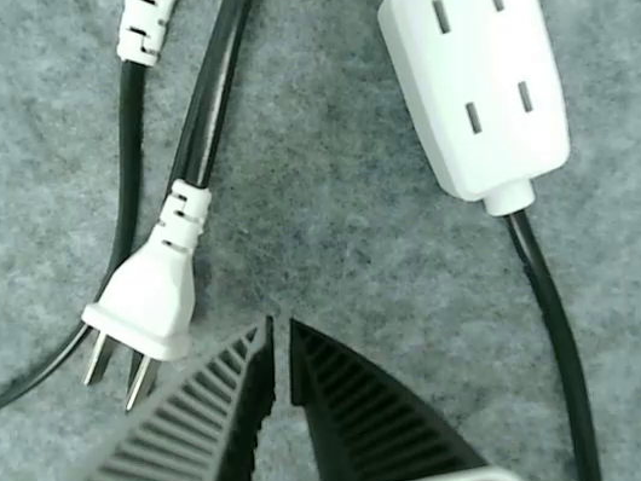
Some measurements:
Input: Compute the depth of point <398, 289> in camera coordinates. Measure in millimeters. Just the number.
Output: 119
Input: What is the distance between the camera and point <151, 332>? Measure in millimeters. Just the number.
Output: 105
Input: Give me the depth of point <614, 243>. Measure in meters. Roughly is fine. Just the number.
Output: 0.12
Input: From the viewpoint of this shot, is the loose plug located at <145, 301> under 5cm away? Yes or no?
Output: no
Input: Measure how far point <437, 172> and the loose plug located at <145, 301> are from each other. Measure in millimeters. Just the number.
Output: 64
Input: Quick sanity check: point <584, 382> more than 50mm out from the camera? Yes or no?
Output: yes
